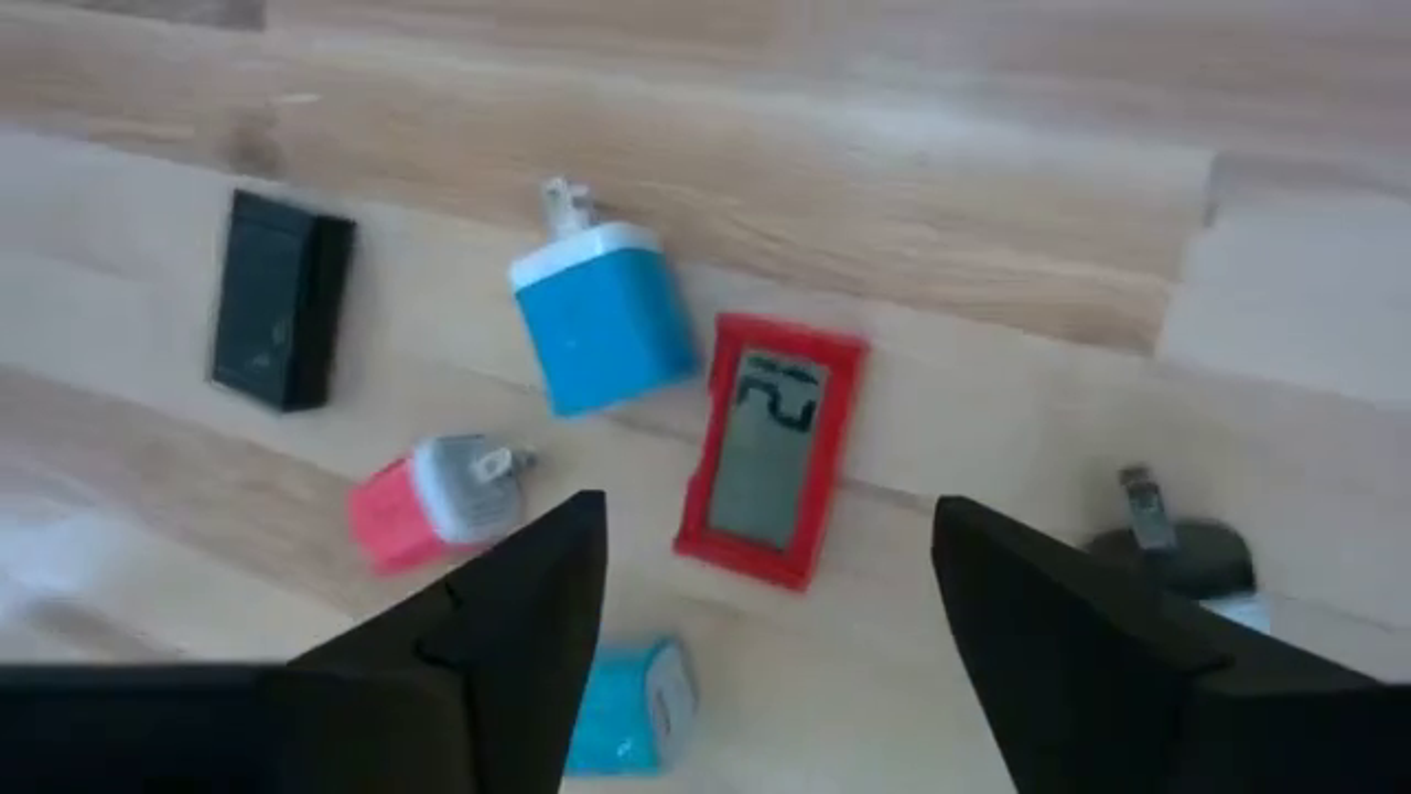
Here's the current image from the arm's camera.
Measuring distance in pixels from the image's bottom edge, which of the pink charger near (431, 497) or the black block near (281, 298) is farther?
The black block
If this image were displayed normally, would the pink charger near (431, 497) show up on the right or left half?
Left
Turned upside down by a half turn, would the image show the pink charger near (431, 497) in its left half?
No
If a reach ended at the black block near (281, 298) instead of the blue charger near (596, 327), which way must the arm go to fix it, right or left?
Right
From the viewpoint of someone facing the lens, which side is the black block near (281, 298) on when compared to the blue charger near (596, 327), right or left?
Right
